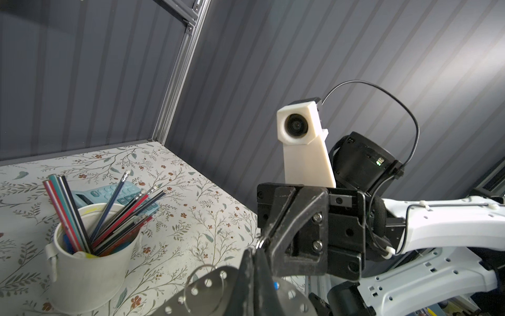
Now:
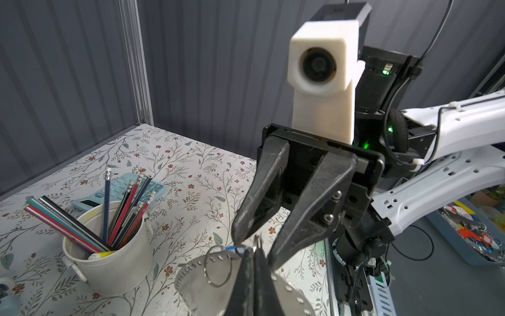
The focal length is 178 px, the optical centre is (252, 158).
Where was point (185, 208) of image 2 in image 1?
[172, 236]
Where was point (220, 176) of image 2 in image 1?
[214, 215]
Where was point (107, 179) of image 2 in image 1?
[122, 181]
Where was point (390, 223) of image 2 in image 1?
[374, 313]
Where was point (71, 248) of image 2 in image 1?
[58, 238]
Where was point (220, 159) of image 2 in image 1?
[217, 198]
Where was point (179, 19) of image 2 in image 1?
[223, 73]
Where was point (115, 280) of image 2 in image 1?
[82, 291]
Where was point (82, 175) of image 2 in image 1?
[83, 169]
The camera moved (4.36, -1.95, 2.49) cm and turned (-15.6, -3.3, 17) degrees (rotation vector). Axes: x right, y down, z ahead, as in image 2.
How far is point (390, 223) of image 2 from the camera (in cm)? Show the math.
Match in image 1: (374, 313)
Lens distortion: small, but non-square pixels can throw off triangulation
Depth: about 32.5 cm
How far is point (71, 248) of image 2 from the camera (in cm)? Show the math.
Match in image 1: (58, 238)
Lens distortion: small, but non-square pixels can throw off triangulation
Depth: about 24.7 cm
